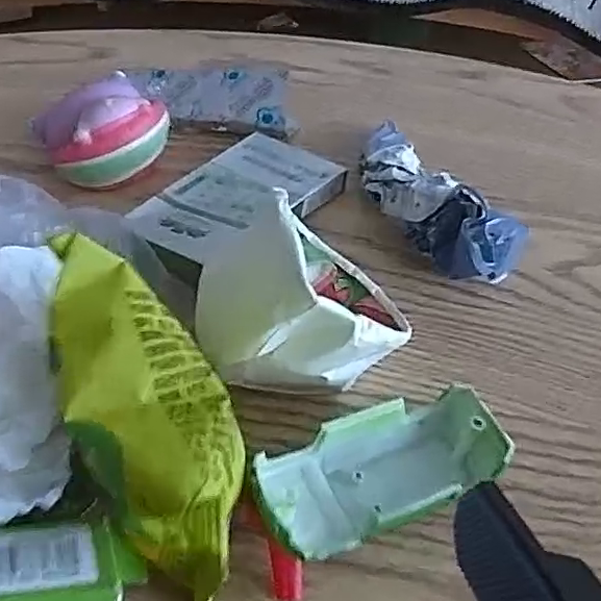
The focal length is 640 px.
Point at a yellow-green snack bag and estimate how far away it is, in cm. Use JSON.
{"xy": [148, 414], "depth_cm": 13.8}
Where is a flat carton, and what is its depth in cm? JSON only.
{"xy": [240, 189], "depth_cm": 27.8}
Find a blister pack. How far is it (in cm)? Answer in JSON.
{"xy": [226, 97], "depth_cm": 31.9}
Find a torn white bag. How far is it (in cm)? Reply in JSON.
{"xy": [277, 308], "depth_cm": 17.4}
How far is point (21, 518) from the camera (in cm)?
16.8
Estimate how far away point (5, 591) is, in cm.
14.8
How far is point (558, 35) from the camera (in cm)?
81.1
